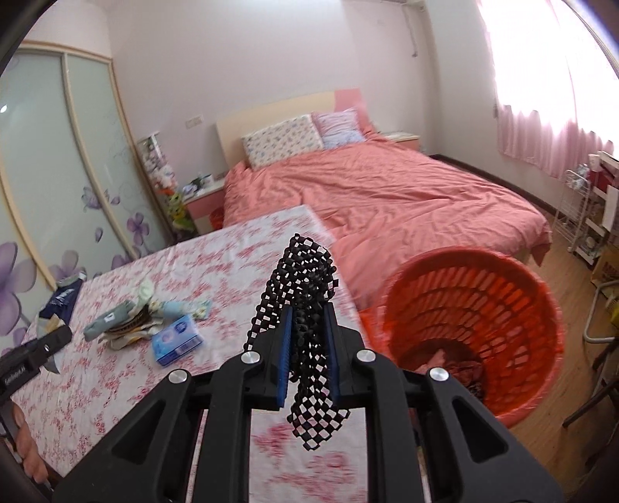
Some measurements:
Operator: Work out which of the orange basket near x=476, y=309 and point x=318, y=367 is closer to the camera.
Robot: Point x=318, y=367
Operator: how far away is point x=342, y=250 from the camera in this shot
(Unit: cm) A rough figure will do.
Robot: Around 81 cm
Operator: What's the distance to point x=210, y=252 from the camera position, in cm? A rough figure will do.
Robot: Around 48 cm
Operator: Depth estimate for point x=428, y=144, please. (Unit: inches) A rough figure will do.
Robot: Around 104 in
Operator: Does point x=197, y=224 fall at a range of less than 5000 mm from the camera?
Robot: Yes
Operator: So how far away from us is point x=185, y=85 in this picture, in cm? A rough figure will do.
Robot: Around 167 cm
